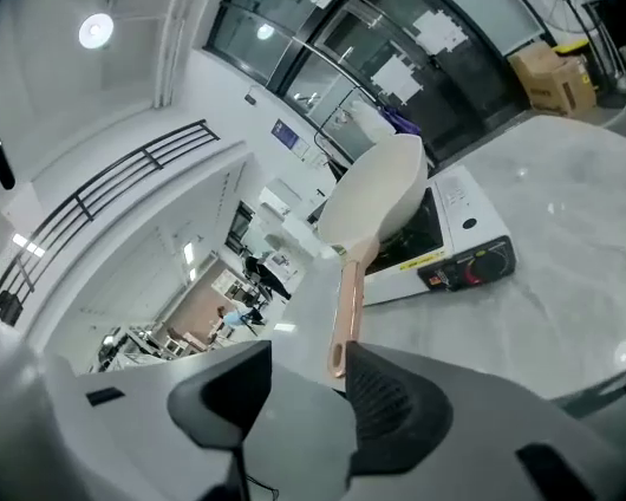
Input: dist the spot at pixel (263, 98) to the handle located at (345, 310)? I need it in m. Use a full sentence.
Output: A straight line from the spot at pixel (263, 98) to the handle located at (345, 310) would be 3.25 metres long.
Input: dist the spot at pixel (246, 381) to the spot at pixel (249, 123)? I need it in m. Use a full sentence.
Output: A straight line from the spot at pixel (246, 381) to the spot at pixel (249, 123) would be 3.56 metres long.
Input: dist the spot at pixel (181, 241) to the spot at pixel (371, 317)? I need it in m. Use a full sentence.
Output: A straight line from the spot at pixel (181, 241) to the spot at pixel (371, 317) would be 4.36 metres long.
